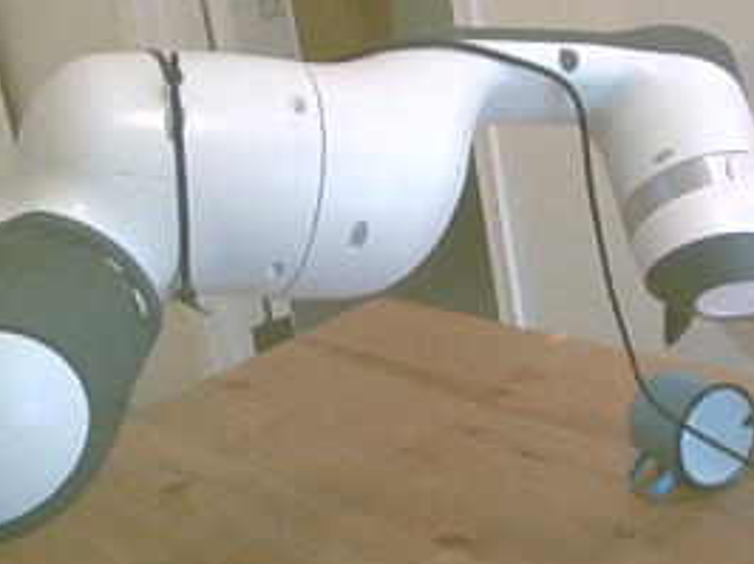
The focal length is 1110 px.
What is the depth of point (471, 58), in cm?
55.7
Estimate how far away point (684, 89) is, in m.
0.64
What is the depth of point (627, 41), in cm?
65.2
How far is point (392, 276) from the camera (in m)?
0.49
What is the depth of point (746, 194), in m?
0.60
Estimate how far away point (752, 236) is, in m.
0.60
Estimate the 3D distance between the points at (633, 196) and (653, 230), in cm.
2.7
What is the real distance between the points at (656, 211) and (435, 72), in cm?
16.1
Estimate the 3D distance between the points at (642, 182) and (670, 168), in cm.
1.9
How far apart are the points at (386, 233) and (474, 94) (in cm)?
9.6
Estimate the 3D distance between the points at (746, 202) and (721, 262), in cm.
3.5
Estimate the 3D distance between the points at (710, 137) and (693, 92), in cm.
3.2
